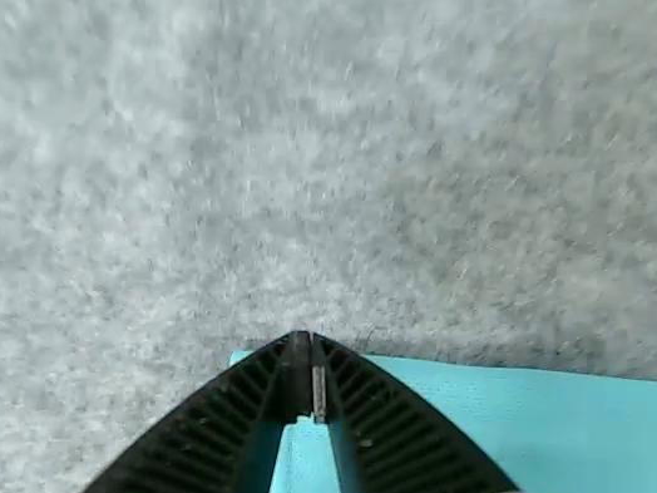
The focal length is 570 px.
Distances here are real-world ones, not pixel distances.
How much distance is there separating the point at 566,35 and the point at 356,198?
0.07 m

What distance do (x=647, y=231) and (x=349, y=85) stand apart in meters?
0.10

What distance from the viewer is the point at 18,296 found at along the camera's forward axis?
0.16 m

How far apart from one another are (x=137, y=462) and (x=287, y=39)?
0.11 metres

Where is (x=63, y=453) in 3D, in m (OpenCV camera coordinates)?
(-0.079, 0.061, 0.169)

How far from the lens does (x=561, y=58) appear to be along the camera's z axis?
0.500 ft

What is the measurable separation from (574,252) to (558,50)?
2.21 inches

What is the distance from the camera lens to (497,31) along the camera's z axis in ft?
0.50

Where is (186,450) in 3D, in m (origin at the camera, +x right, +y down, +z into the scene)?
(-0.023, 0.033, 0.091)

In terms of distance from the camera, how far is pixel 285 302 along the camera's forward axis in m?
0.17

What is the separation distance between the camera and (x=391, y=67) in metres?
0.15

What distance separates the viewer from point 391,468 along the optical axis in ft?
0.29

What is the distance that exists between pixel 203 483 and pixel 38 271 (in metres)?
0.10

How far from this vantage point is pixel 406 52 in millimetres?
153

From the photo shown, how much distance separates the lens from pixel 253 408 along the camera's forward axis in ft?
0.34

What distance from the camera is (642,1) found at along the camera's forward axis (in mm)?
147

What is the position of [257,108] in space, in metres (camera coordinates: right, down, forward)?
(-0.019, -0.038, 0.156)

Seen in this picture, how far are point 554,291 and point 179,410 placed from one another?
0.12 m
